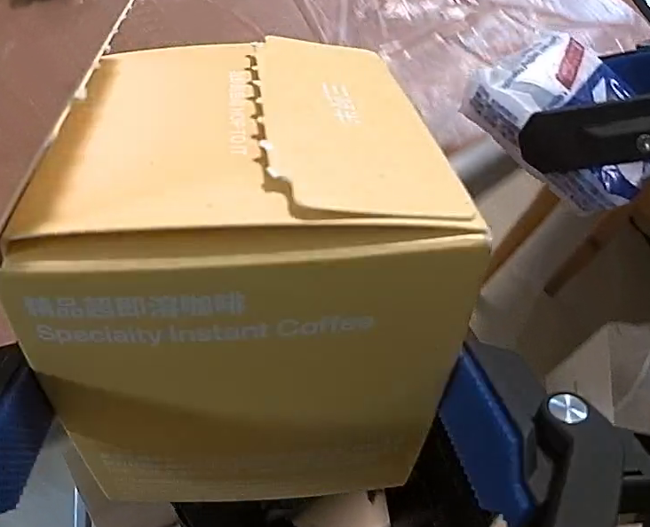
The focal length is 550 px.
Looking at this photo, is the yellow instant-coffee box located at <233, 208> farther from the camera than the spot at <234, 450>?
nope
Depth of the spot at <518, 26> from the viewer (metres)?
The camera is 0.328 metres from the spot at <518, 26>.
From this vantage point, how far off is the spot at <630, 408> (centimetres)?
Its depth is about 80.7 centimetres.
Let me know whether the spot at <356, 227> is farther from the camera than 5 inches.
nope
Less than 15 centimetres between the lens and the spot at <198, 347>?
yep
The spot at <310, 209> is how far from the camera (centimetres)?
It's roughly 7.5 centimetres from the lens.
